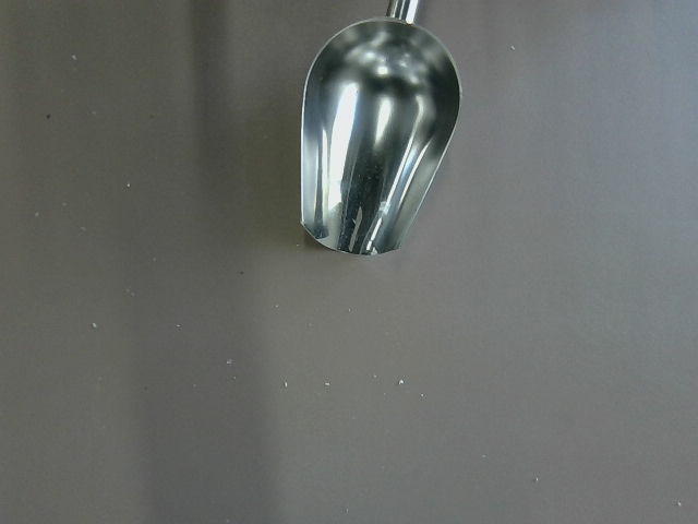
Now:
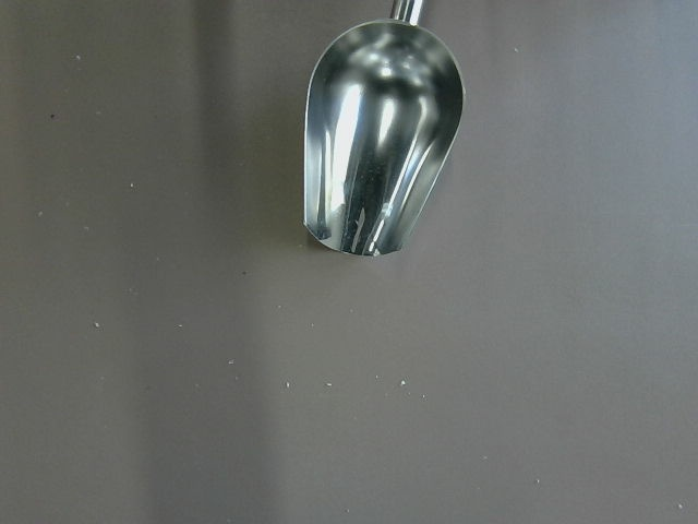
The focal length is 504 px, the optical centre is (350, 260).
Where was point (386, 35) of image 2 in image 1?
[382, 33]
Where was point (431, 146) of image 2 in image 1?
[428, 144]
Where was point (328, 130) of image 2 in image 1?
[325, 129]
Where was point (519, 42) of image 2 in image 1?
[516, 40]
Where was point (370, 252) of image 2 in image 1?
[367, 251]
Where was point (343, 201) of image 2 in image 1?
[340, 200]
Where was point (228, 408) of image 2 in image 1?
[226, 409]
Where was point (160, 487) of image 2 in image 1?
[159, 488]
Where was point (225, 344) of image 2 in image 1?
[222, 344]
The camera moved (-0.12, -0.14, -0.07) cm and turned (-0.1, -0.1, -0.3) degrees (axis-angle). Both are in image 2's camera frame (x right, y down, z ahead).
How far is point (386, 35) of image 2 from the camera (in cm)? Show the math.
Match in image 1: (382, 33)
Lens distortion: small
Corrected for the turn = (382, 33) rotated by (0.1, 0.1, 0.3) degrees = (384, 32)
Parallax in y = 32 - 35 = -3 px, too small to triangulate
Depth by eye ≈ 30.5 cm
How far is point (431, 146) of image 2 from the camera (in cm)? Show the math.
Match in image 1: (428, 144)
Lens distortion: small
Corrected for the turn = (428, 144) rotated by (0.1, 0.1, 0.3) degrees = (430, 143)
Parallax in y = 143 - 146 = -3 px, too small to triangulate
Depth by eye ≈ 32.2 cm
